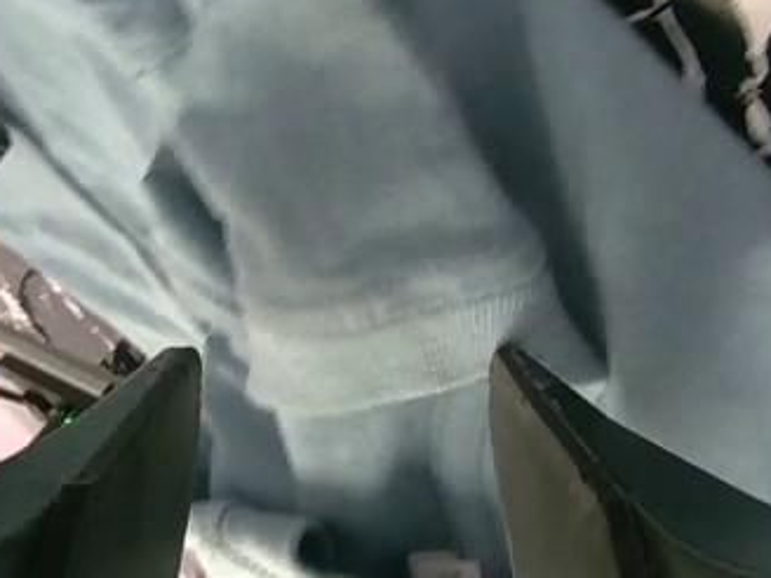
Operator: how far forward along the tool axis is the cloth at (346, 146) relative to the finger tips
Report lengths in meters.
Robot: 0.026 m
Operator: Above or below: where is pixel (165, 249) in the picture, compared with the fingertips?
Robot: above
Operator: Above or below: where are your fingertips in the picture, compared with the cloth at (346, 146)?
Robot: below
